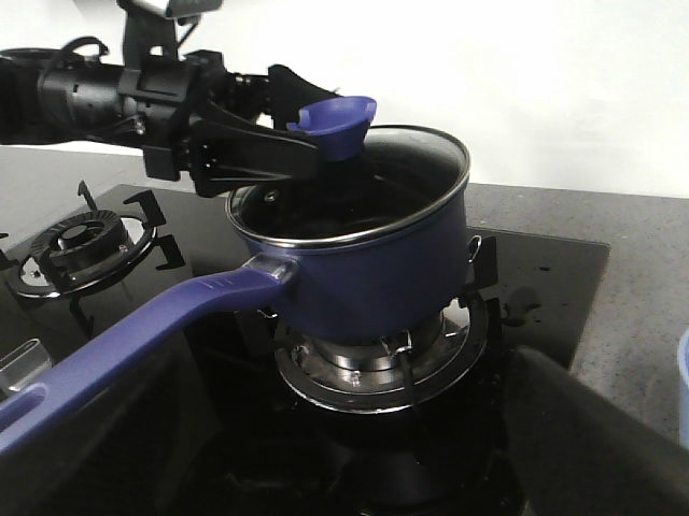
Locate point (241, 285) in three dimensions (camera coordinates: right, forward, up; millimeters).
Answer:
(-56, 300, -23)

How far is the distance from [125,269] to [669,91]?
59.1 cm

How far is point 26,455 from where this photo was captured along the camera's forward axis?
7.4cm

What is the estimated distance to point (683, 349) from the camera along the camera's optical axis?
248 millimetres

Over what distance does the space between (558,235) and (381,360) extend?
242 millimetres

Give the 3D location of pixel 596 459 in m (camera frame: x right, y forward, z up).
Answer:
(0.039, 0.082, -0.033)

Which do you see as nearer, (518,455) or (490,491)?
(518,455)

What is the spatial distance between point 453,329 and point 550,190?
9.85 inches

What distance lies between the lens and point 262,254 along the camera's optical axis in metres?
0.33

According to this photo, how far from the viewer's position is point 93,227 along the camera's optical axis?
631 millimetres

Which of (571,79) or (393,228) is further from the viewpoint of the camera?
(571,79)

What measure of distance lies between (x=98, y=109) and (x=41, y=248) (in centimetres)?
35.5

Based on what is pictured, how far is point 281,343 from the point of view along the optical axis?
0.45 meters

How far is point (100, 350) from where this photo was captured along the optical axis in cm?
23.0

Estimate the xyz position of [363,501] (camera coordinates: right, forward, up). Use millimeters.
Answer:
(14, 332, -159)

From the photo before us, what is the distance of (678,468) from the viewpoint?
7.3 centimetres

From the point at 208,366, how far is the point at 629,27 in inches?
18.58

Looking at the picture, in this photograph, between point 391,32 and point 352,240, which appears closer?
point 352,240

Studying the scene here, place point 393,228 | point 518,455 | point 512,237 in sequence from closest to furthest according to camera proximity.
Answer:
1. point 518,455
2. point 393,228
3. point 512,237

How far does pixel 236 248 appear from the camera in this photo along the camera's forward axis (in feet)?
2.04

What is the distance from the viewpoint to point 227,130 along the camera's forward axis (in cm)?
30.9

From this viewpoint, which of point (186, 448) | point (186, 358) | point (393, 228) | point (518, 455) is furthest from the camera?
point (186, 358)

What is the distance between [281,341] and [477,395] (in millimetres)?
167
